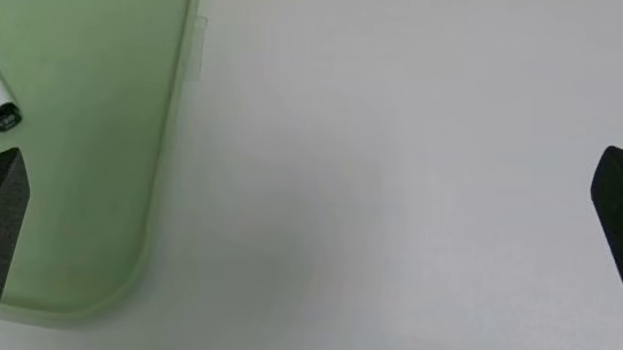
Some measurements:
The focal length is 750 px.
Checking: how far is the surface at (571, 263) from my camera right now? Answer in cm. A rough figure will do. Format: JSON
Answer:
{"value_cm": 30}
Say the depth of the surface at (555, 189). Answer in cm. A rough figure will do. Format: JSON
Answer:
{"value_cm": 31}
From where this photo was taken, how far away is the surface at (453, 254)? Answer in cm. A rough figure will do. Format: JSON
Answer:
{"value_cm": 30}
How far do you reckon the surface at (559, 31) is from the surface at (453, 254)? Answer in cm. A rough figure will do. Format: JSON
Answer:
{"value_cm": 11}
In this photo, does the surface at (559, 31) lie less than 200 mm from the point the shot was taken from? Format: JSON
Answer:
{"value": false}
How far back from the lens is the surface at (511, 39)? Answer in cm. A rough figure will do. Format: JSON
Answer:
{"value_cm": 33}
